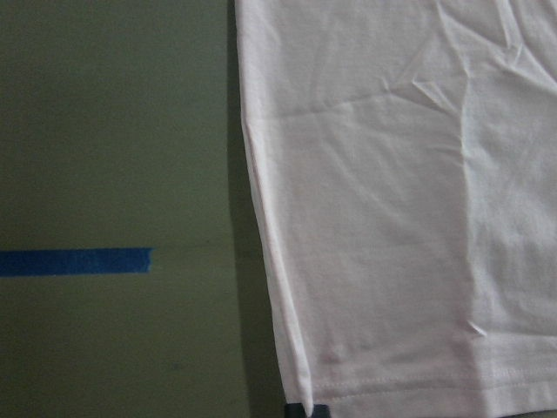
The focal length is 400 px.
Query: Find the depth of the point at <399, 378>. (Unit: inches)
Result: 7.1 inches.
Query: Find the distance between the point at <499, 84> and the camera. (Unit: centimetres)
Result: 19.1 centimetres.
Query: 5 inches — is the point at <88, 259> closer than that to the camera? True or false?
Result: False.
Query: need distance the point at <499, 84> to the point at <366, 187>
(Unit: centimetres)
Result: 8.3 centimetres.
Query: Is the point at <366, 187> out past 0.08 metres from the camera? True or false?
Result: True.
